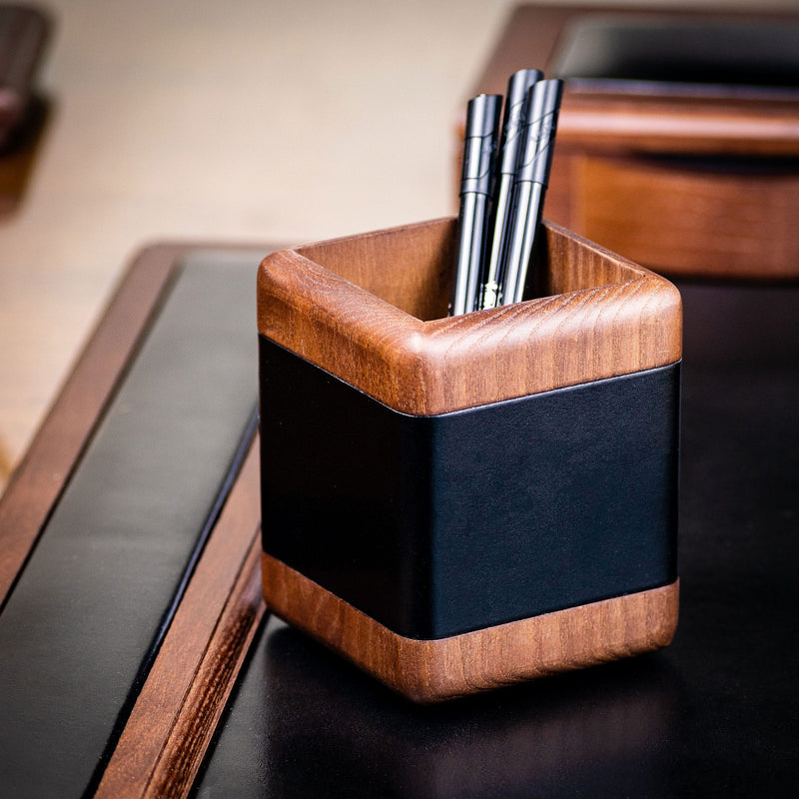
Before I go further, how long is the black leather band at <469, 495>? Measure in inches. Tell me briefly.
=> 4.2 inches end to end.
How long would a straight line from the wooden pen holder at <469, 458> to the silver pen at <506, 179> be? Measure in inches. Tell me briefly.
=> About 3.6 inches.
